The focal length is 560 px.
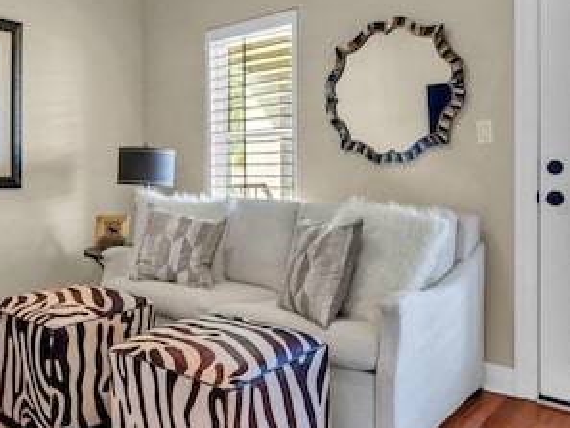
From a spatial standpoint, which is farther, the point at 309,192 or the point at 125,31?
the point at 125,31

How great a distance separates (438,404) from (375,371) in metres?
0.45

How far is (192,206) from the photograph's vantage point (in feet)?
10.4

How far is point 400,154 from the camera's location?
9.72 feet

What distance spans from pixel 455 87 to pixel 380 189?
64 cm

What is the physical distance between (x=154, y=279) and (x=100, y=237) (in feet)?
3.08

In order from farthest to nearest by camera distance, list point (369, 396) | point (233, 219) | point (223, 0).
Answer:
1. point (223, 0)
2. point (233, 219)
3. point (369, 396)

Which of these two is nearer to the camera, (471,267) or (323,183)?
(471,267)

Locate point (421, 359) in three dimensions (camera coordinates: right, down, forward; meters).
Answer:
(0.48, 0.53, 2.18)

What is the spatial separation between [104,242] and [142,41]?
5.39 feet

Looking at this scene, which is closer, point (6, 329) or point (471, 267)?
point (6, 329)

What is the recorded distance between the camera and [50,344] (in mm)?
1987

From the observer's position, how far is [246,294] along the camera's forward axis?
8.91 ft

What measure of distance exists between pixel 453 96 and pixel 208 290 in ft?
4.94

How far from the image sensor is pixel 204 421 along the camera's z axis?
1.59 meters

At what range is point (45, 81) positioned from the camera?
354 cm

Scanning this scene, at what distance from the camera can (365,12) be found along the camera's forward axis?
10.0 ft

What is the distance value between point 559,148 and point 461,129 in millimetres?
419

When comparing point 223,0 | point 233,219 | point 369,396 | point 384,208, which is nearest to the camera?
point 369,396

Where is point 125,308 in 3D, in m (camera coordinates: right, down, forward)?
(-0.66, 0.38, 2.26)

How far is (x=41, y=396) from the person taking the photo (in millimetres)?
2050

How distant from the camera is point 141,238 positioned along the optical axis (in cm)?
305

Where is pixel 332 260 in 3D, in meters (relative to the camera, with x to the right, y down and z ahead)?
(0.18, 0.18, 2.33)
